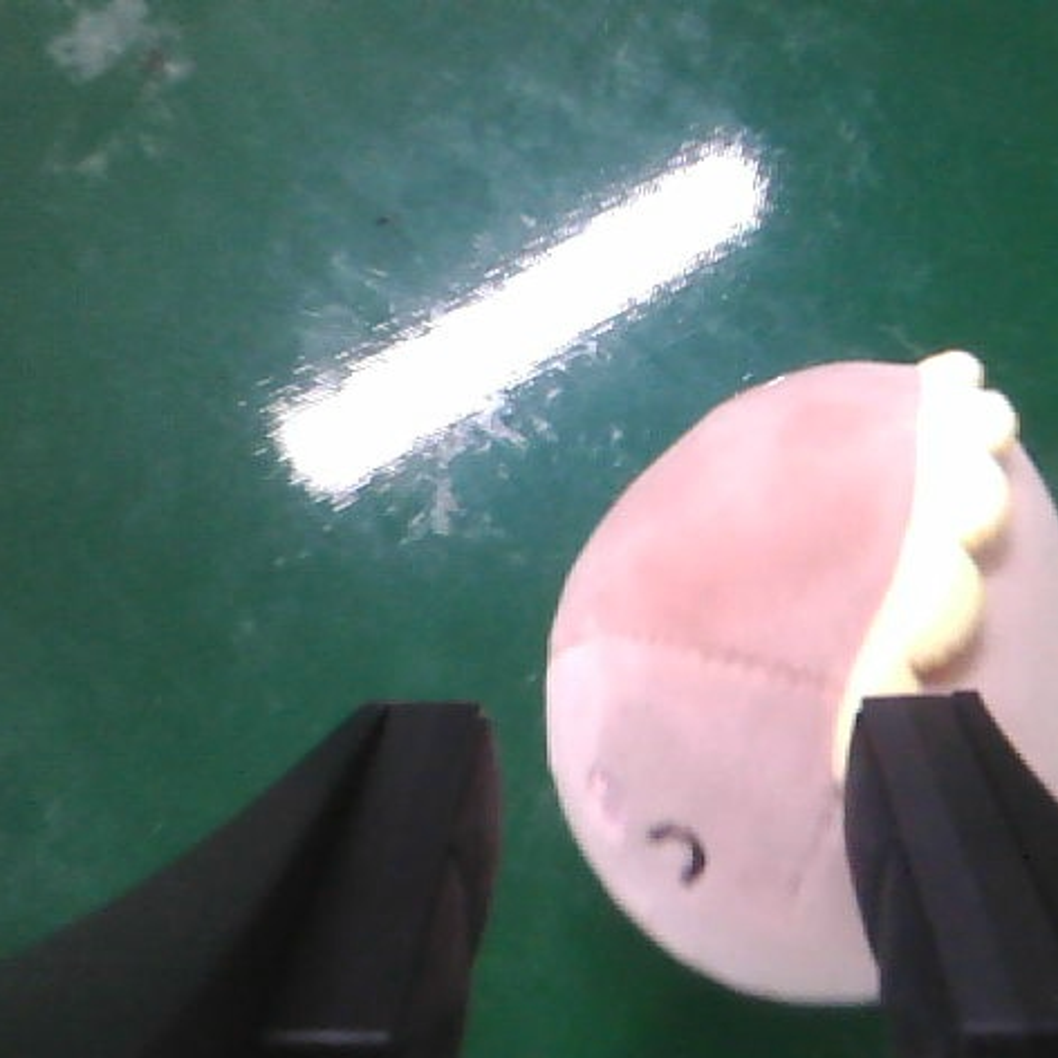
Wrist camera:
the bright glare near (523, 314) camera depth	24 cm
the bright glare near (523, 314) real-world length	12 cm
